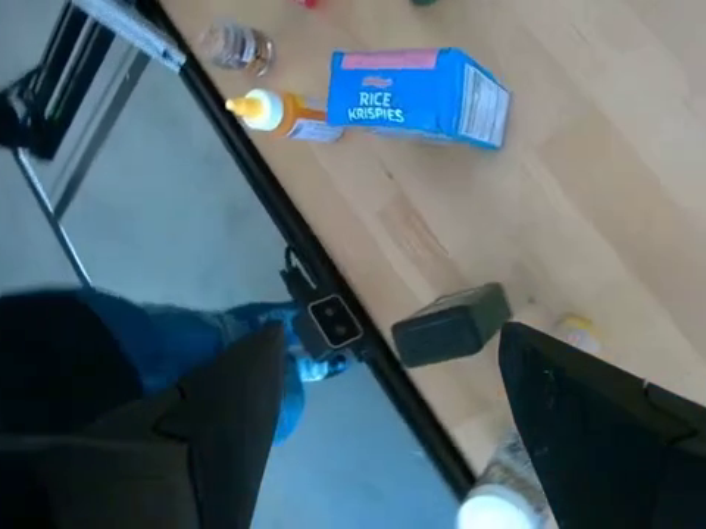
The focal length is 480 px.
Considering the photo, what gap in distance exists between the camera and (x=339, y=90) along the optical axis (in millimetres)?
259

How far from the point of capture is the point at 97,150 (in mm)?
1997

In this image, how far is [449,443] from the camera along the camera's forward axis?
404 mm

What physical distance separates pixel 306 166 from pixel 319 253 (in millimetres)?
80

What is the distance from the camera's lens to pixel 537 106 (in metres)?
0.326

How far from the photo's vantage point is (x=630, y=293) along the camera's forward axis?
31.3cm

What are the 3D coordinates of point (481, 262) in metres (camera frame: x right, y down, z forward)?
(0.098, -0.002, 0.362)

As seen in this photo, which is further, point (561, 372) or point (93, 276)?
point (93, 276)

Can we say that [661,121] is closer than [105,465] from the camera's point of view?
No

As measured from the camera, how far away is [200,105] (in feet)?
1.610

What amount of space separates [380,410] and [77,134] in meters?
1.767

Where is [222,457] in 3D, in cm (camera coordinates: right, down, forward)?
(-1.9, 2.8, 6.9)

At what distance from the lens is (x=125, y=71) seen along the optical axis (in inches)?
72.05

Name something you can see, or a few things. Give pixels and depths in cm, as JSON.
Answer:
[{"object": "black tin", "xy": [450, 326], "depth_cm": 29.5}]

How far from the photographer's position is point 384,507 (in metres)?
1.333

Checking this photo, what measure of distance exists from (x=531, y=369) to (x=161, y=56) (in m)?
0.517

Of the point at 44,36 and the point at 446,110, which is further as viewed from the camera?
the point at 44,36

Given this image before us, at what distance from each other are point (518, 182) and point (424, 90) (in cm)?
13.5
